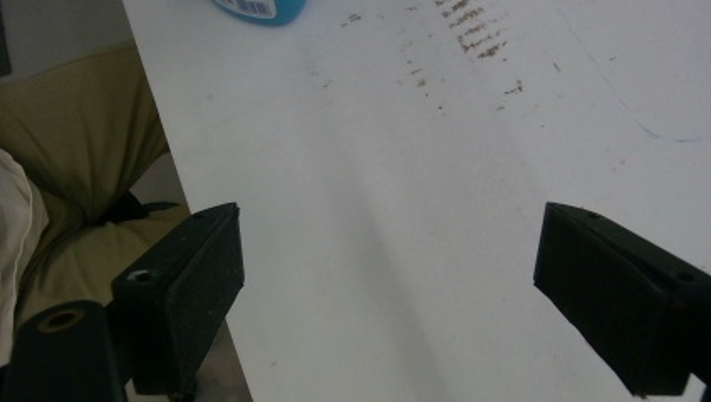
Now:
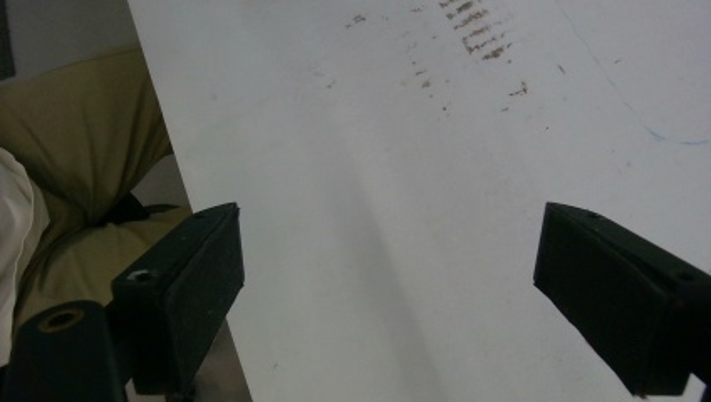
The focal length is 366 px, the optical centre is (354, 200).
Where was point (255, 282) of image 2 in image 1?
[255, 281]
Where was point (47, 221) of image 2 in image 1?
[46, 221]
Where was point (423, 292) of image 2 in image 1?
[419, 290]
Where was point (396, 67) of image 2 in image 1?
[392, 66]
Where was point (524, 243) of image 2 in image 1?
[518, 241]
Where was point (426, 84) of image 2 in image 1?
[422, 83]
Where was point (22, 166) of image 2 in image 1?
[20, 166]
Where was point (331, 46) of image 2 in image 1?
[326, 45]
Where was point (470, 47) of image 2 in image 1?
[465, 46]
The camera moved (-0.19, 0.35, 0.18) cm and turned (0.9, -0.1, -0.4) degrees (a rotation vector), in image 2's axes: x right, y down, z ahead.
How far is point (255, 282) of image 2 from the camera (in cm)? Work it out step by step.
In image 1: (255, 281)
Lens distortion: small
With the camera's turn undone = (255, 281) rotated by (-0.9, 0.1, 0.4) degrees = (255, 286)
Parallax in y = 286 - 282 = 4 px, too small to triangulate
Estimated depth ≈ 23.5 cm
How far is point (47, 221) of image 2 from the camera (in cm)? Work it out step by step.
In image 1: (46, 221)
Lens distortion: small
With the camera's turn undone = (46, 221) rotated by (-0.9, 0.1, 0.4) degrees = (47, 225)
Parallax in y = 225 - 221 = 4 px, too small to triangulate
Estimated depth ≈ 39.4 cm
